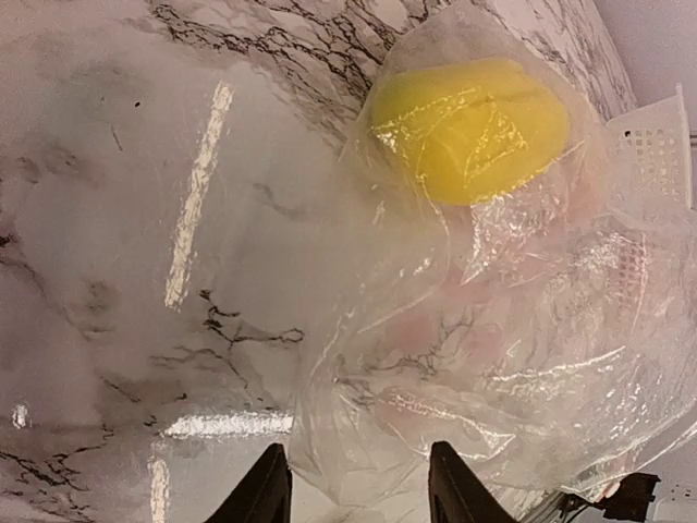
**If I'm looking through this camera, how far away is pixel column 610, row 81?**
About 39 cm

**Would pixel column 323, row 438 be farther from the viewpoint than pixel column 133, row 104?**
Yes

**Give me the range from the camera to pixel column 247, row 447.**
About 12 cm

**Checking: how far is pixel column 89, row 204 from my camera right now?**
About 8 cm

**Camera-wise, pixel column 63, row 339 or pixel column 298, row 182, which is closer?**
Pixel column 63, row 339

